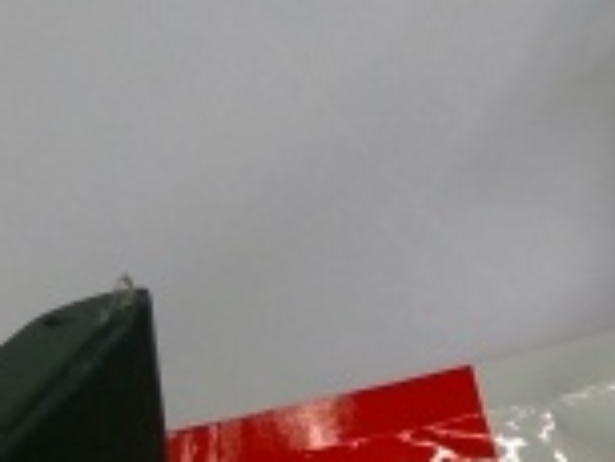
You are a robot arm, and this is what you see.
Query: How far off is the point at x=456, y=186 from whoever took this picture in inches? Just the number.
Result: 8.0
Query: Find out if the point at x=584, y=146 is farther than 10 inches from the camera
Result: No.
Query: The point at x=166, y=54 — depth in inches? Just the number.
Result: 9.8
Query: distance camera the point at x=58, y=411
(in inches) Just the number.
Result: 3.1
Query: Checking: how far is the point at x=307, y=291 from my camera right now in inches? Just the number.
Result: 7.6
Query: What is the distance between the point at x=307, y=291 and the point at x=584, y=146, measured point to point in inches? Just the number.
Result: 2.9
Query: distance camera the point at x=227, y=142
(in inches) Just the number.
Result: 8.8
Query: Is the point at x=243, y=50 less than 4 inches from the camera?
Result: No.
